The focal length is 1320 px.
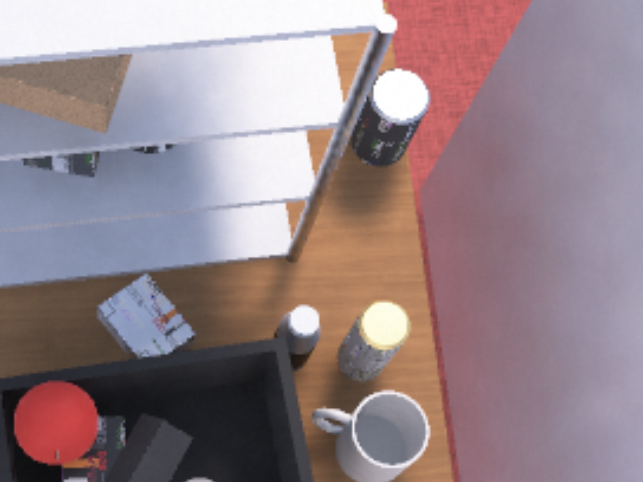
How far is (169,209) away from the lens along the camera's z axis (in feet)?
4.229

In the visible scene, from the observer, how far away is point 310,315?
1.334 metres

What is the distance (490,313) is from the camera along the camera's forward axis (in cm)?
189.6

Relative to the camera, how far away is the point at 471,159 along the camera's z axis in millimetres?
1953

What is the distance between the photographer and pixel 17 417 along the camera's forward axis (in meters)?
1.230

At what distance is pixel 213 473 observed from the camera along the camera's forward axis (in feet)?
4.531

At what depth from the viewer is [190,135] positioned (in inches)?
44.68

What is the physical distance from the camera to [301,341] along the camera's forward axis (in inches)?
52.97

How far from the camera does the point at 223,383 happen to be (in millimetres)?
1410
